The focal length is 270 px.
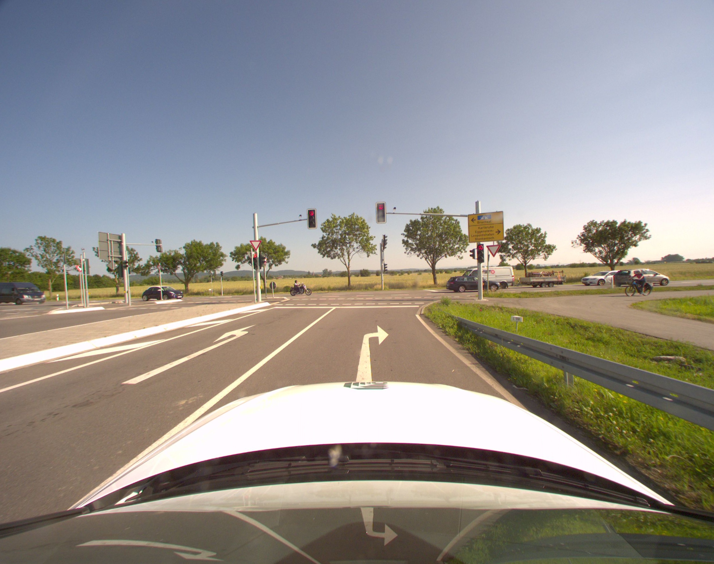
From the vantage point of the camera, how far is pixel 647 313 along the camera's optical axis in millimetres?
11023

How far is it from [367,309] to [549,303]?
406 inches

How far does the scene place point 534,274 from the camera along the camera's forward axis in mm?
27842

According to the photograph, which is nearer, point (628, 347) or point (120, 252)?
point (628, 347)

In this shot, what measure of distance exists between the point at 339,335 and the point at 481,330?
11.8ft

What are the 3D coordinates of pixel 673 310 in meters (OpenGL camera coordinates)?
(13.43, -1.28, -11.52)

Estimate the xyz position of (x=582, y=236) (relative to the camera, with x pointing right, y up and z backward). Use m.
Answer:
(35.98, 7.12, -43.68)

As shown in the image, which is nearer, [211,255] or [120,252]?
[120,252]

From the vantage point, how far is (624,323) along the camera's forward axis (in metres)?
9.29

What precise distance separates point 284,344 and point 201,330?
3.44 metres

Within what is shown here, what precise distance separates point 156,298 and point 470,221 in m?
29.3

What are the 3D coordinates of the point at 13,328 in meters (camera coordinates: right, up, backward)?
(-12.41, -1.69, -9.50)

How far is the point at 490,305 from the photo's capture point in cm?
1361

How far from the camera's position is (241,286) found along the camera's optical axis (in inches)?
2106

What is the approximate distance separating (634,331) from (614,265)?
157 ft

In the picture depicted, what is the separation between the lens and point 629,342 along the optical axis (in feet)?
24.2

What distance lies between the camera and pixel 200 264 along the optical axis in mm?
45827

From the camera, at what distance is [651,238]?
1630 inches

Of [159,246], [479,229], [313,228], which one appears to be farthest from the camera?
[159,246]

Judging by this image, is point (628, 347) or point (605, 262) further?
point (605, 262)

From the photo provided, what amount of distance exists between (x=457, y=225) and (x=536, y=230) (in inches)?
478

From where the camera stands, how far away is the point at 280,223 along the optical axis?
1839cm

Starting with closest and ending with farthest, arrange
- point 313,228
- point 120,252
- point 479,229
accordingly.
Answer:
point 479,229 < point 313,228 < point 120,252
